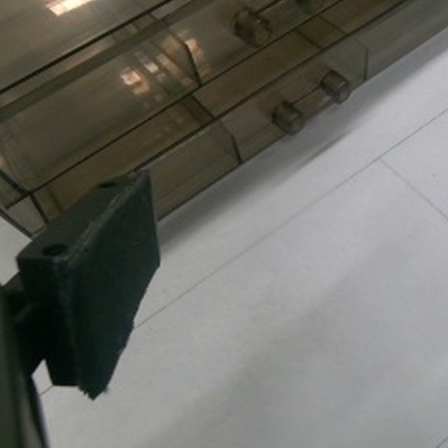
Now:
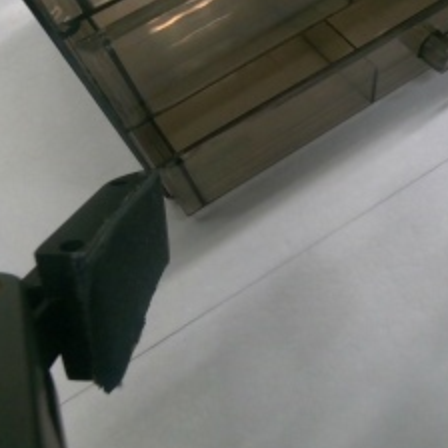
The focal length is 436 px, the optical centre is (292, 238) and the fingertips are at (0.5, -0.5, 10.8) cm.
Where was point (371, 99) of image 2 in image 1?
[239, 161]
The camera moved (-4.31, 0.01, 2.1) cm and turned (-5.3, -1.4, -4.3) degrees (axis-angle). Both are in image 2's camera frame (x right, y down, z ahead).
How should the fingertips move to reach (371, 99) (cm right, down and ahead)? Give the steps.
Same point in image 1: (239, 161)
Lens distortion: small
Without the rotation = (239, 161) rotated by (5.3, 1.4, 4.3) degrees = (256, 115)
Parallax in x = 256 - 371 = -115 px
Pixels from centre = 256 - 292 = -36 px
Depth = (focal length * move right - pixels from centre * move ahead) / parallax = (436 * (-4.31) - (-36) * 2.1) / (-115) = (-1879.16 - (-75.6)) / (-115) = -1803.56 / (-115) = 15.7 cm
Right of the camera = (x - centre x) * depth / focal length = (371 - 292) * 15.7 / 436 = 2.8 cm
Down from the camera = (y - centre y) * depth / focal length = (99 - 238) * 15.7 / 436 = -5.0 cm
Offset = (right, down, depth) - fingertips = (2.8, -5.0, 15.7) - (0.5, -0.5, 10.8) = (2.3, -4.5, 4.9) cm
Between the fingers? no
